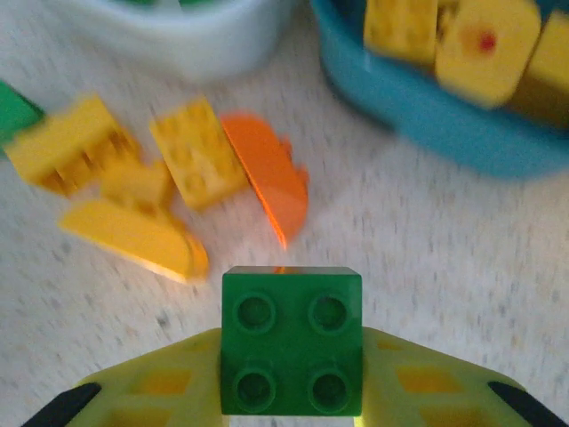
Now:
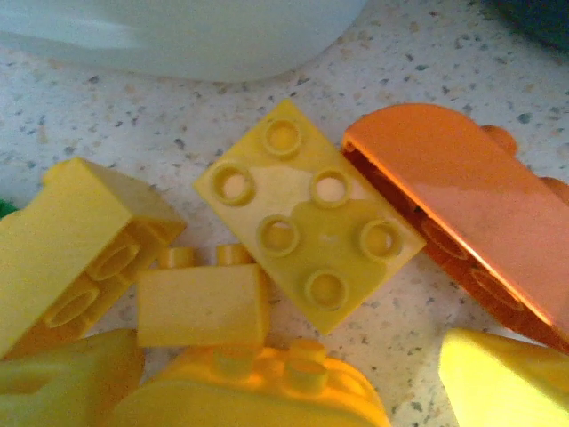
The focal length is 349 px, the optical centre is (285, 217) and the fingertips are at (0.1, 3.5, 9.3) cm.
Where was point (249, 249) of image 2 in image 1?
[166, 160]
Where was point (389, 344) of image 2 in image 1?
[226, 233]
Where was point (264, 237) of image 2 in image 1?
[175, 155]
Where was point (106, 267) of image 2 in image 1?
[94, 152]
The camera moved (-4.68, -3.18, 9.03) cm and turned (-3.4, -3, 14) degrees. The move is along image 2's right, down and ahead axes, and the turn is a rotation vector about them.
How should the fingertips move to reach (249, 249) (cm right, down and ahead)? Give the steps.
In image 1: (166, 160)
Lens distortion: small
With the camera's turn undone = (166, 160) rotated by (3.4, 3, -14) degrees = (172, 168)
Shift in y = 168 - 249 = -81 px
Pixels from centre = 168 - 217 = -49 px
Depth = (focal length × move down - pixels from centre × move ahead) / shift = (349 × (-3.18) - (-49) × 9.03) / (-81) = (-1109.82 - (-442.47)) / (-81) = -667.35 / (-81) = 8.2 cm
Right of the camera = (x - centre x) × depth / focal length = (249 - 285) × 8.2 / 349 = -0.8 cm
Down from the camera = (y - centre y) × depth / focal length = (249 - 217) × 8.2 / 349 = 0.8 cm
Offset = (right, down, depth) - fingertips = (-0.8, 0.8, 8.2) - (0.1, 3.5, 9.3) = (-0.9, -2.7, -1.1) cm
If I closed now, would that point be between the fingertips? no
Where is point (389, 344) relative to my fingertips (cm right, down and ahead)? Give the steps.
In image 1: (226, 233)
Lens distortion: small
With the camera's turn undone = (226, 233) rotated by (3.4, 3, -14) degrees = (248, 224)
Shift in x = 248 - 389 = -141 px
Pixels from centre = 248 - 285 = -37 px
Depth = (focal length × move right - pixels from centre × move ahead) / shift = (349 × (-4.68) - (-37) × 9.03) / (-141) = (-1633.32 - (-334.11)) / (-141) = -1299.21 / (-141) = 9.2 cm
Right of the camera = (x - centre x) × depth / focal length = (389 - 285) × 9.2 / 349 = 2.7 cm
Down from the camera = (y - centre y) × depth / focal length = (344 - 217) × 9.2 / 349 = 3.3 cm
Offset = (right, down, depth) - fingertips = (2.7, 3.3, 9.2) - (0.1, 3.5, 9.3) = (2.6, -0.2, -0.1) cm
If I closed now, would that point be between the fingertips? maybe
